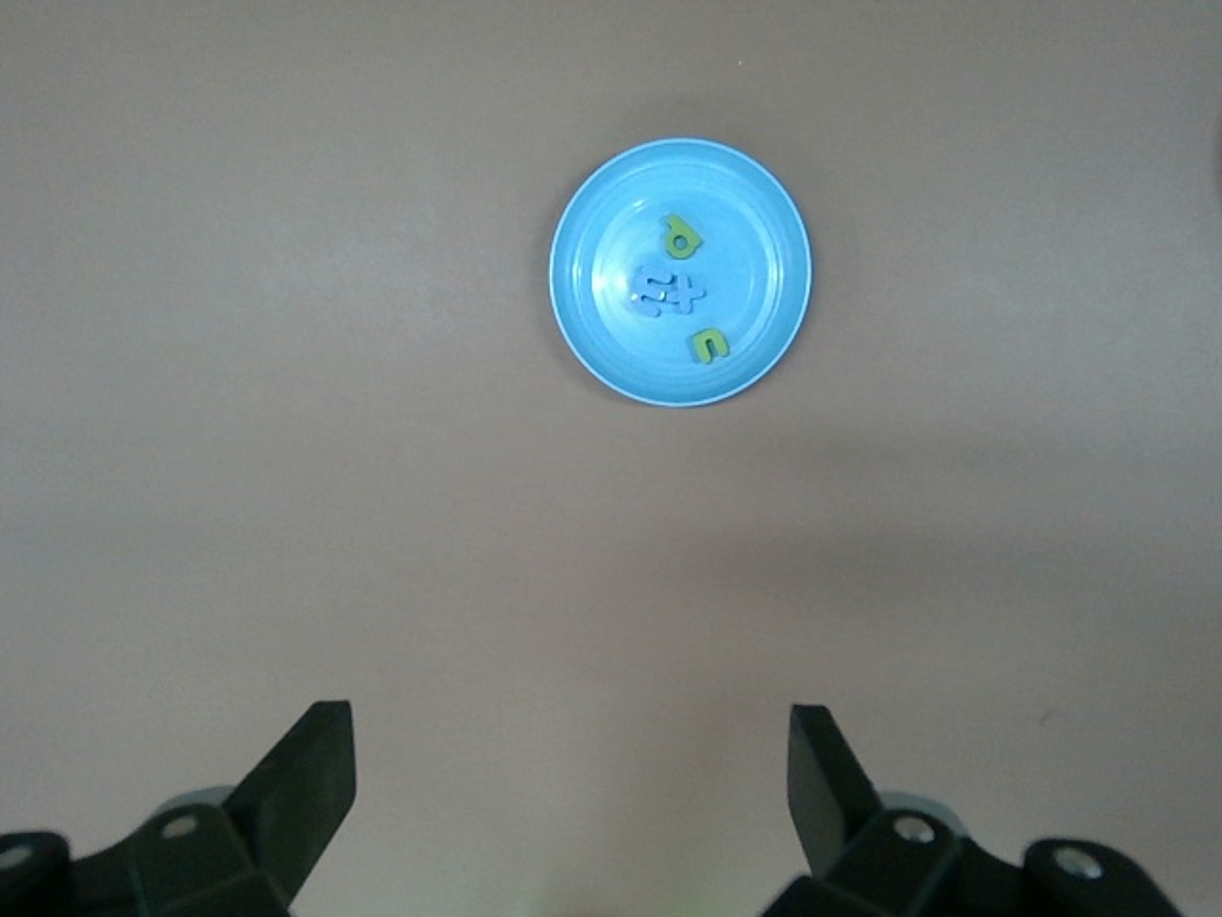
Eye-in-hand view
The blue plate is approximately 19.9cm in width.
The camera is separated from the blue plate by 57.6cm.
